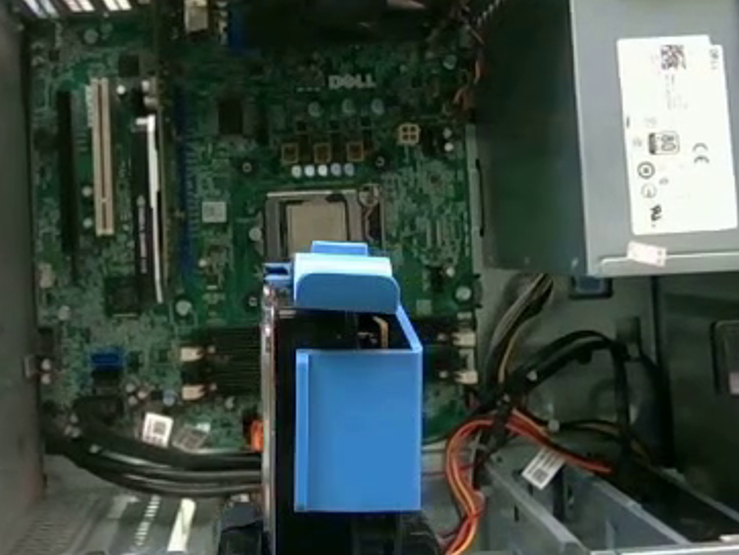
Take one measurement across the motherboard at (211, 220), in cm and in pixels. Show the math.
Actual span ≈ 24.3 cm
Edges: (35, 225), (470, 214)
Span in pixels = √((470 − 35)² + (225 − 214)²) = 435 px
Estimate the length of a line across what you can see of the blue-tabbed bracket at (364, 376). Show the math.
Actual span ≈ 2.0 cm
Edges: (295, 378), (422, 376)
Span in pixels = √((422 − 295)² + (378 − 376)²) = 127 px
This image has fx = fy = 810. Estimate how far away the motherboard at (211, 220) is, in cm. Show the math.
Depth = focal length × actual span ÷ span in pixels = 810 × 24.3 ÷ 435 = 45.2 cm
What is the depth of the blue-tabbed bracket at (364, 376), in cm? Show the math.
Depth = focal length × actual span ÷ span in pixels = 810 × 2.0 ÷ 127 = 12.8 cm
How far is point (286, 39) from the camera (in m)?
0.395
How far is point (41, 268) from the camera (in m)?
0.443
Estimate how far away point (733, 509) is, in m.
0.369
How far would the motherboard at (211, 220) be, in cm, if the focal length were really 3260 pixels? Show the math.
Depth = focal length × actual span ÷ span in pixels = 3260 × 24.3 ÷ 435 = 182.1 cm
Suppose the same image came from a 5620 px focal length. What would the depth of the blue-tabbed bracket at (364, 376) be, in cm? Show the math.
Depth = focal length × actual span ÷ span in pixels = 5620 × 2.0 ÷ 127 = 88.5 cm
